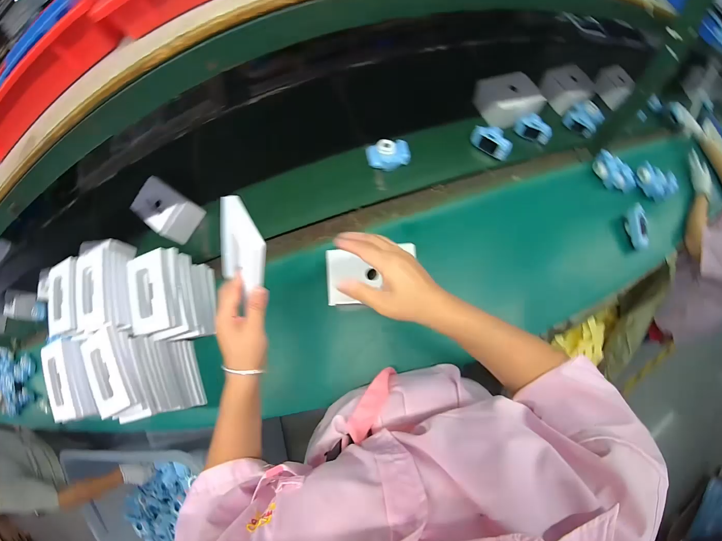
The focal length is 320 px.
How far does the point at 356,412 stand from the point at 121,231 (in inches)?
41.96

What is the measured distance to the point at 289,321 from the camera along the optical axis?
0.614 m

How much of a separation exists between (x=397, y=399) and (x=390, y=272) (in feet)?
0.575

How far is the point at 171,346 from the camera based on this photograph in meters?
0.530

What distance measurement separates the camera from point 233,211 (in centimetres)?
33.5

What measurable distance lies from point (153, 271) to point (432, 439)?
0.488m

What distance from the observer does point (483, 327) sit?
0.324 m

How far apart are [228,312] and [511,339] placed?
12.81 inches

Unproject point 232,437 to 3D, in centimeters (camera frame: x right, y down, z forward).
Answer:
(-15.2, 20.8, 32.7)

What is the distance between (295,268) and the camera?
24.20 inches

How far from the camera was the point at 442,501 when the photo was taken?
0.175 metres

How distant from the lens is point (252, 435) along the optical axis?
0.346 meters

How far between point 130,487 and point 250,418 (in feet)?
2.966

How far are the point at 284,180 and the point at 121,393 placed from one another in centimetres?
54.3

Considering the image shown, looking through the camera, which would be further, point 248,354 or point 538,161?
point 538,161

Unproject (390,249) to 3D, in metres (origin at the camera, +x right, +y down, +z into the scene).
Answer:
(0.032, -0.024, 0.350)

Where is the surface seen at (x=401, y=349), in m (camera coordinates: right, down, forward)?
(0.078, 0.150, 0.585)

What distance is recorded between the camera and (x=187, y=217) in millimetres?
610

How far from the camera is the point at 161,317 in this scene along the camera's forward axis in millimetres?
439
